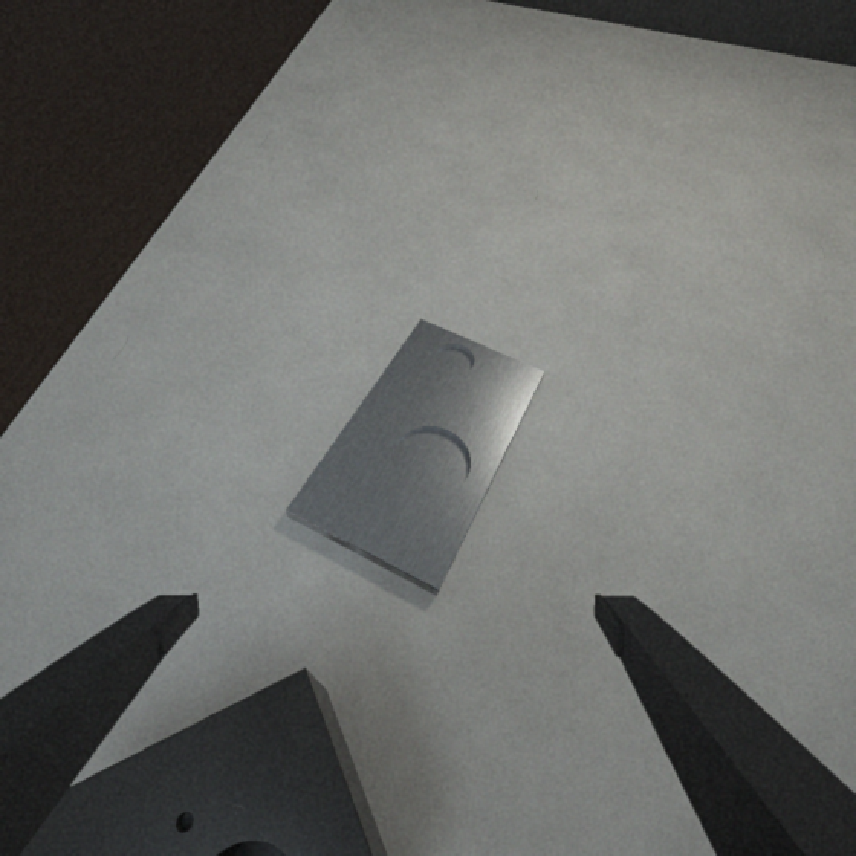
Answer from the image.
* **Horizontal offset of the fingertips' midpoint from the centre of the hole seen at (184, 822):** 7.4 cm
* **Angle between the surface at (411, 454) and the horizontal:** 0°
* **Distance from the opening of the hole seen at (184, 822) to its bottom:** 0.5 cm
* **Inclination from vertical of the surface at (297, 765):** 90°
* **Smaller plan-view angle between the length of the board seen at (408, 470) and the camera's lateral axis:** 63°
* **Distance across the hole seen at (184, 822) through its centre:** 0.5 cm
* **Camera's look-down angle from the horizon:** 58°
